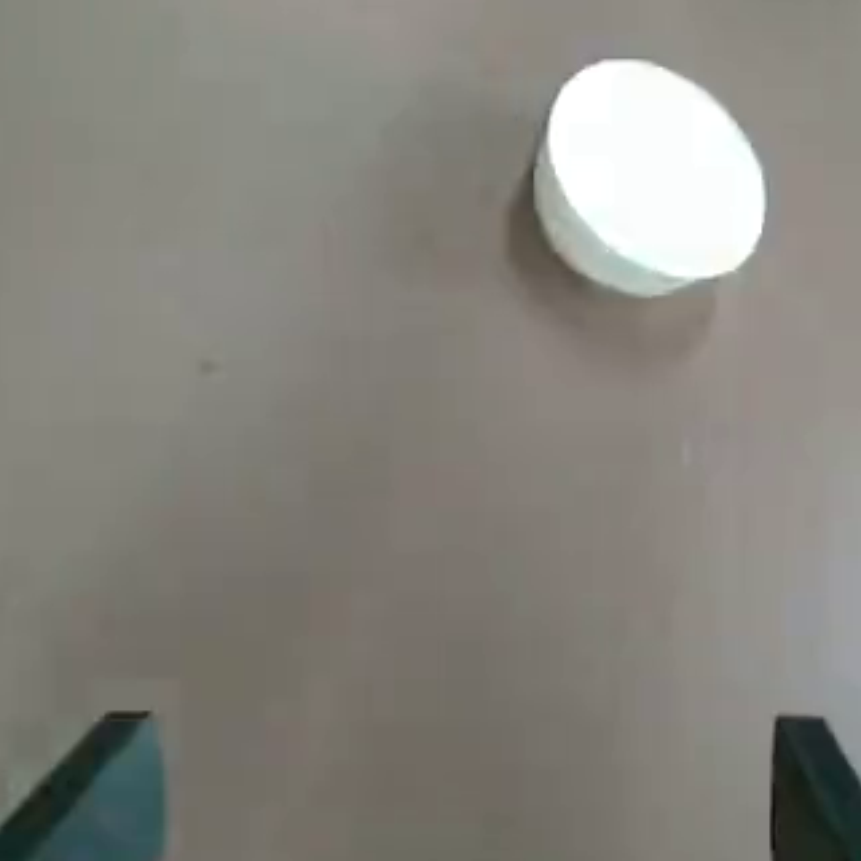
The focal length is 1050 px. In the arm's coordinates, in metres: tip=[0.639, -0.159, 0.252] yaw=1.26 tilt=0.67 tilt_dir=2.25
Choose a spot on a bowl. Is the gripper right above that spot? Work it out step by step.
Bowl: pixel (653, 178)
Where the gripper would land: (233, 798)
Offset right in the picture ≈ 0.163 m
Offset up in the picture ≈ 0.288 m
Picture right, in the arm's axes = (cos(yaw), sin(yaw)) = (cos(1.26), sin(1.26)) = (0.306, 0.952)
Picture up, in the arm's axes = (-sin(yaw), cos(yaw)) = (-0.952, 0.306)
Move = offset right × picture right + offset up × picture up = 0.163 × (0.306, 0.952) + 0.288 × (-0.952, 0.306) = (-0.224, 0.243) m
New position = tip + move = (0.639, -0.159) + (-0.224, 0.243) = (0.415, 0.084) m
Distance to move = √((-0.224)² + 0.243²) = 0.330 m
Lined up (within 0.02 m)? 0.330 ≥ 0.02, so no
